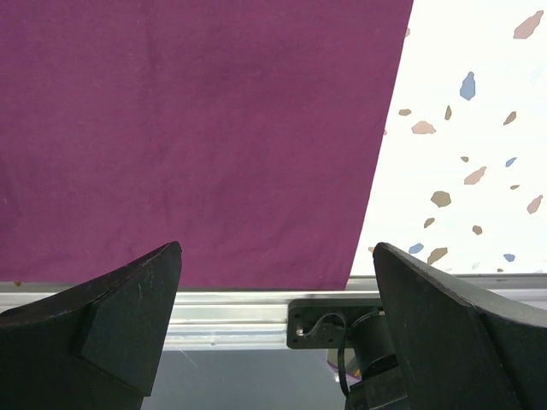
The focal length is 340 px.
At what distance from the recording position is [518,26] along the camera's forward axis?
240mm

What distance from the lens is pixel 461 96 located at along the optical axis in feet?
0.86

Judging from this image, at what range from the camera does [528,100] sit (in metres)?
0.27

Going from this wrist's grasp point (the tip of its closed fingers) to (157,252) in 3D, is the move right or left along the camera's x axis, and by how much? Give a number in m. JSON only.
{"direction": "left", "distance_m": 0.045}

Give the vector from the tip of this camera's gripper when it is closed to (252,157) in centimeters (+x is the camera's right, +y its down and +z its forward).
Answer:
(-2.2, -6.1, 12.9)

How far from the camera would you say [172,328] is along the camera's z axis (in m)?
0.37

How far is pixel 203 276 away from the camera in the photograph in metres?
0.34

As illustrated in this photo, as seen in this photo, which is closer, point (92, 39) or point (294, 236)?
point (92, 39)

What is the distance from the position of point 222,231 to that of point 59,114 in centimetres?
15.9

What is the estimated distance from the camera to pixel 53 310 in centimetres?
7.3

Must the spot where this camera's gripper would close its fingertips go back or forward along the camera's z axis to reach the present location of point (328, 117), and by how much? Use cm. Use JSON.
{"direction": "forward", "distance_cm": 11.6}

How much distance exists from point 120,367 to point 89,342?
0.02 metres

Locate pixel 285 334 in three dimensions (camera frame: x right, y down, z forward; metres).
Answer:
(0.006, 0.142, 0.384)

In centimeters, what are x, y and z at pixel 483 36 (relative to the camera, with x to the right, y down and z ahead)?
(14.8, -12.7, 24.2)

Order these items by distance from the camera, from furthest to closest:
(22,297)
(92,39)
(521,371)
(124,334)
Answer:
(22,297), (92,39), (124,334), (521,371)

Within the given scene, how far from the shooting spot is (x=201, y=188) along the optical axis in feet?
0.95

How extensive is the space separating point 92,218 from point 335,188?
0.22 m

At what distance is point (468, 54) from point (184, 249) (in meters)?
0.29

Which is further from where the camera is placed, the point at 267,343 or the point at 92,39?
the point at 267,343

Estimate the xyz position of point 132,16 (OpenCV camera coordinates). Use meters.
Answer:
(-0.100, -0.131, 0.224)

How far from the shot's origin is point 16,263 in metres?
0.32

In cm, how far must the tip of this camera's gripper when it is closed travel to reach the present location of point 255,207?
15.5

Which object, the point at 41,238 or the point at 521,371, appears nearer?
the point at 521,371

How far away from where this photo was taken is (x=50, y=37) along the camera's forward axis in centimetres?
22.8

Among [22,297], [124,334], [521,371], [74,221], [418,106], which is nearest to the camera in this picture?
[521,371]

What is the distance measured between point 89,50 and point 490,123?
31.3cm

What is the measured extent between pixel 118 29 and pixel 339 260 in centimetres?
26.7
